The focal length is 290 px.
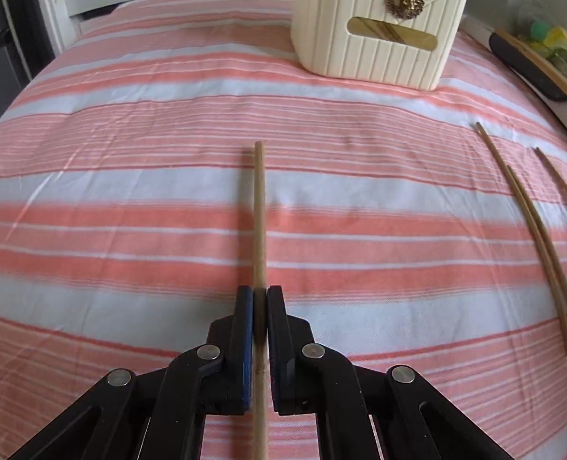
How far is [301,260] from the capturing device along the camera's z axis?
141mm

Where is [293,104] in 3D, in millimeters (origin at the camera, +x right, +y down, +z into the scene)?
(9, -99, 213)

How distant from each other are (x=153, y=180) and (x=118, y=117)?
3.37 inches

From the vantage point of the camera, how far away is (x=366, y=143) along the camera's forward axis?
195mm

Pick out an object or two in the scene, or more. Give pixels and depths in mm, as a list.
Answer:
- striped cloth (94,201): 147 mm
- cream utensil holder (376,38): 212 mm

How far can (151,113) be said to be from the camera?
19.4 cm

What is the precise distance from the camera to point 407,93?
24.9 cm

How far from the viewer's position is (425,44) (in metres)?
0.214

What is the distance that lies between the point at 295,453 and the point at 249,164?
0.156 meters

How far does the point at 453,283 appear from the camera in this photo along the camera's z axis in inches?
5.53

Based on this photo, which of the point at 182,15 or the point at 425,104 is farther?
the point at 182,15

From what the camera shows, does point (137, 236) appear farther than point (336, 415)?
Yes

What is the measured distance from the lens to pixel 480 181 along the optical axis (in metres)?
0.192

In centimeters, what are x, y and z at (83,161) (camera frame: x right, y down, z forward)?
(-13.8, -4.7, 16.2)

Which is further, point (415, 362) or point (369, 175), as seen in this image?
point (369, 175)

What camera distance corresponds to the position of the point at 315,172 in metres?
0.174

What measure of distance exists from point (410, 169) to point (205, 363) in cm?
17.8

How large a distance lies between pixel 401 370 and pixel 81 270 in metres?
0.148
